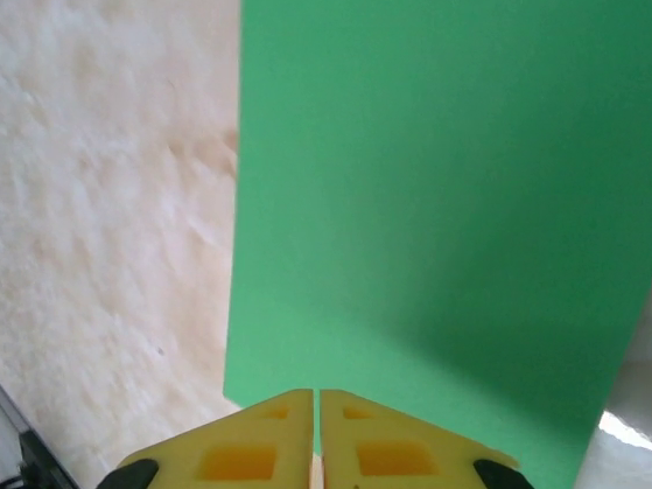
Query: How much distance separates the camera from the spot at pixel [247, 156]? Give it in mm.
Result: approx. 153 mm
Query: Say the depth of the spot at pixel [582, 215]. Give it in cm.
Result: approx. 9.1 cm
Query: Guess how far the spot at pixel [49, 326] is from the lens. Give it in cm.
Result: approx. 32.9 cm
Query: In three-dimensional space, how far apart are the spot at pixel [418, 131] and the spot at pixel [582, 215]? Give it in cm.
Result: approx. 4.1 cm
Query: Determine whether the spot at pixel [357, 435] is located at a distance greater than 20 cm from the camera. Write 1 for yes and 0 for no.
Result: 0
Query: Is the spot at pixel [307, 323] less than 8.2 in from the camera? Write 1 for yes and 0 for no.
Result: 1
